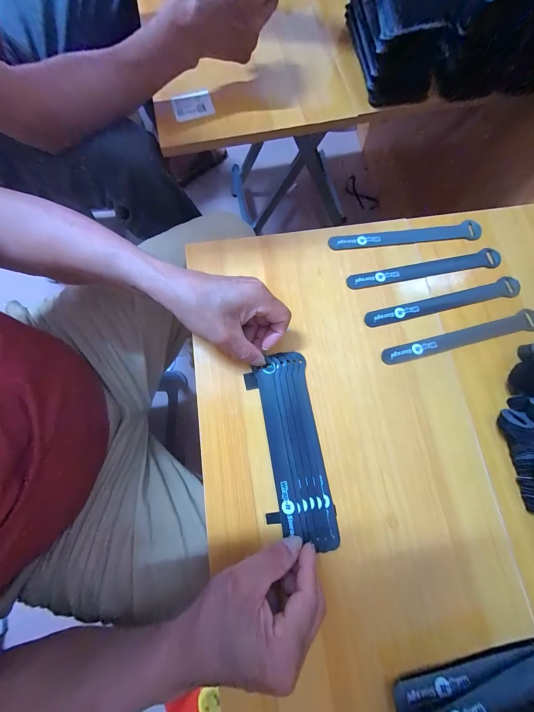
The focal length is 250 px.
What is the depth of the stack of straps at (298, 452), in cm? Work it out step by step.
Endpoints: (278, 353), (318, 552)
Actual size ≈ 21.9 cm
Size in pixels = √((318 − 278)² + (552 − 353)²) = 203 px
Distance from the camera = focal length × actual size ÷ size in pixels = 250 × 21.9 ÷ 203 = 27.0 cm
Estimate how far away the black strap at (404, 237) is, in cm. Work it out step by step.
Endpoints: (328, 241), (481, 229)
Actual size ≈ 20.3 cm
Size in pixels = √((481 − 328)² + (241 − 229)²) = 153 px
Distance from the camera = focal length × actual size ÷ size in pixels = 250 × 20.3 ÷ 153 = 33.2 cm
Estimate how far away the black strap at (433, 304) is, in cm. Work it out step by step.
Endpoints: (364, 318), (520, 284)
Actual size ≈ 19.6 cm
Size in pixels = √((520 − 364)² + (318 − 284)²) = 160 px
Distance from the camera = focal length × actual size ÷ size in pixels = 250 × 19.6 ÷ 160 = 30.6 cm
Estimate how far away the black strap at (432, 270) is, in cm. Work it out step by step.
Endpoints: (346, 280), (500, 256)
Actual size ≈ 20.0 cm
Size in pixels = √((500 − 346)² + (280 − 256)²) = 156 px
Distance from the camera = focal length × actual size ÷ size in pixels = 250 × 20.0 ÷ 156 = 32.1 cm
